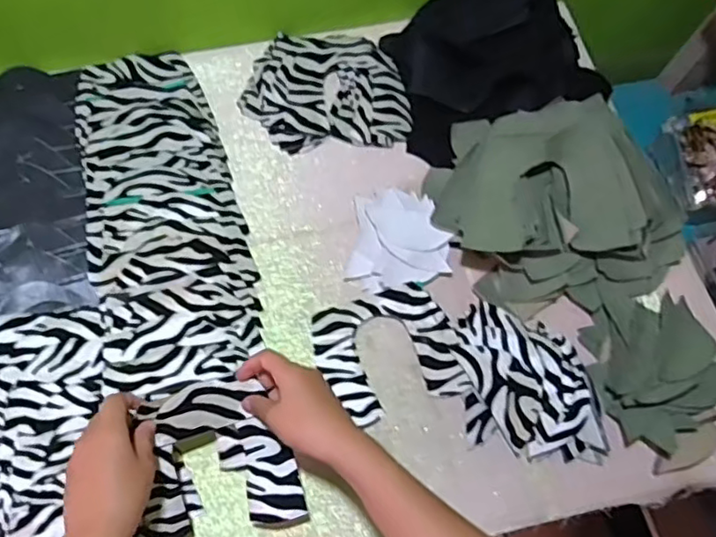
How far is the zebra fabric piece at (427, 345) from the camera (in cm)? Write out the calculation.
Edge pixels: (321, 375), (453, 330)
Real span: about 13.9 cm
Span in the image = sqrt((453 - 321)^2 + (375 - 330)^2) = 139 px
Focal length: about 600 px
Distance from the camera = focal length * real span / span in the image = 600 * 13.9 / 139 = 60.0 cm
